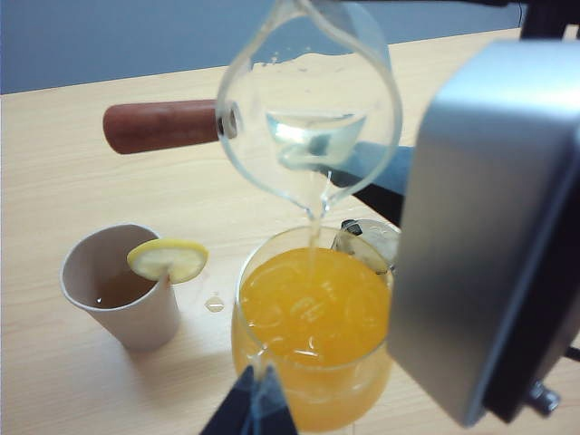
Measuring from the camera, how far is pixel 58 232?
435 millimetres

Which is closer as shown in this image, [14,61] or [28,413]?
[28,413]

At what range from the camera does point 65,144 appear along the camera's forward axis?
52.5 centimetres

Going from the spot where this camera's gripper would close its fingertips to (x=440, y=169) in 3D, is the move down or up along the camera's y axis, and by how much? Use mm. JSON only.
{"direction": "up", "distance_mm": 45}

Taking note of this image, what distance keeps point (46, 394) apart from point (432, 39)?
2.382 ft

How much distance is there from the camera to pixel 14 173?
49.1 centimetres

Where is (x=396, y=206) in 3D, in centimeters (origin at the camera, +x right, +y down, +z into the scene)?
(3.7, -0.5, 15.4)

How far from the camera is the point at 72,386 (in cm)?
33.2

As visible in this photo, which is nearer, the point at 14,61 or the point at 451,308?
the point at 451,308

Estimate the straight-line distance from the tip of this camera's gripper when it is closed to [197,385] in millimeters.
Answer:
267

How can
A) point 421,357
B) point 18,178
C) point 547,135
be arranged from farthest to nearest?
point 18,178 > point 421,357 > point 547,135

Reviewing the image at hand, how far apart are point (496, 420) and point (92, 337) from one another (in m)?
0.337

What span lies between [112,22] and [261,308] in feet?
1.865

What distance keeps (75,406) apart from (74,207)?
22.0 centimetres

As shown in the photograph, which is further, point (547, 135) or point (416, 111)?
point (416, 111)

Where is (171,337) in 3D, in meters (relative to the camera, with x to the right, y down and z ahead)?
(-0.109, 0.103, 0.357)

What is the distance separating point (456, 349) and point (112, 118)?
5.46 inches

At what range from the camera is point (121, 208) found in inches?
17.96

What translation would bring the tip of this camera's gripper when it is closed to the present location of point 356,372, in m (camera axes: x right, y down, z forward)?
(0.032, 0.022, 0.064)

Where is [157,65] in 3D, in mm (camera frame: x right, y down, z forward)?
(-216, -236, 637)

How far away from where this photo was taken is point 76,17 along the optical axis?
1.842 ft

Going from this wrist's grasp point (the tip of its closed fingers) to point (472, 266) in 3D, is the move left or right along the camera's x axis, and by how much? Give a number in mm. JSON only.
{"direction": "right", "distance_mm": 35}

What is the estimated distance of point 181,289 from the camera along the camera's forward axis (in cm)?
39.0

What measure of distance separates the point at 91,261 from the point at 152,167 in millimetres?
202

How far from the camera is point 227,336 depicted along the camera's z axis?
1.181ft

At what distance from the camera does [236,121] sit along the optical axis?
149mm

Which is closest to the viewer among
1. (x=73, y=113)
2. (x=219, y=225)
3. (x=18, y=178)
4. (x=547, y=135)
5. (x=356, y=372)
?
(x=547, y=135)
